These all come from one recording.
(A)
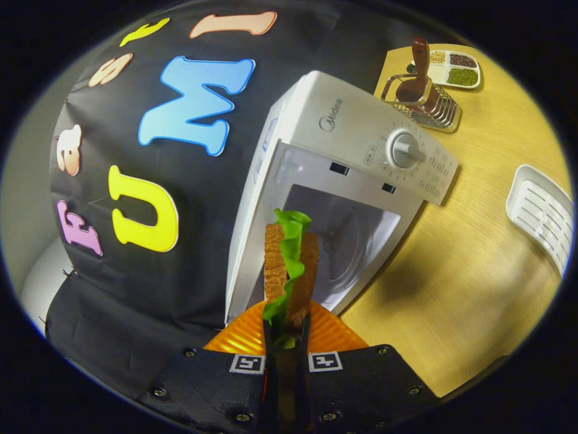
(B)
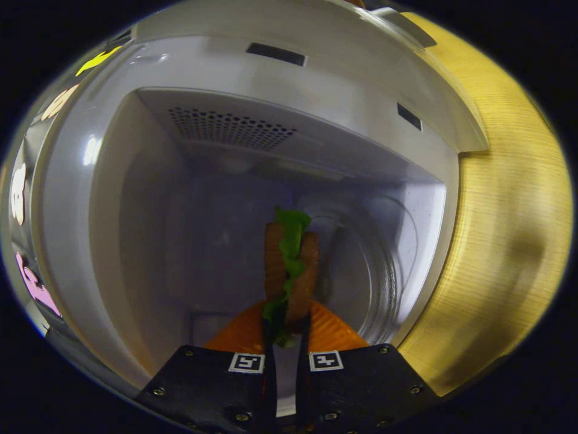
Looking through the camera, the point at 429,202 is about 11.5 centimetres away.
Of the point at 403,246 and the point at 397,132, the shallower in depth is the point at 397,132.
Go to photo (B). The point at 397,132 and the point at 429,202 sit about 7.3 centimetres from each other.
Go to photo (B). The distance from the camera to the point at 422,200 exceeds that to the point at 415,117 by 4.3 centimetres.
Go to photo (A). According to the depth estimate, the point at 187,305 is 69.2 centimetres from the camera.
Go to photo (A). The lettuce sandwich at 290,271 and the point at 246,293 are 17.8 centimetres apart.
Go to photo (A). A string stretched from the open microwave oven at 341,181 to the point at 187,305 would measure 86.4 centimetres.
